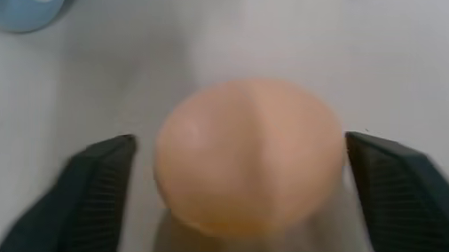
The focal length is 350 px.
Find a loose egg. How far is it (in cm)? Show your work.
Position in the image: (251, 153)
Opposite edges: (154, 157), (344, 157)
Span in the image = 344 − 154 = 190 px
Real span ≈ 5.0 cm
Depth = focal length × real span ÷ span in the image = 350 × 5.0 ÷ 190 = 9.2 cm
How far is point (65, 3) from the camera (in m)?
0.169
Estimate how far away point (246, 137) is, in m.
0.088
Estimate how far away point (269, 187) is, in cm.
8.2
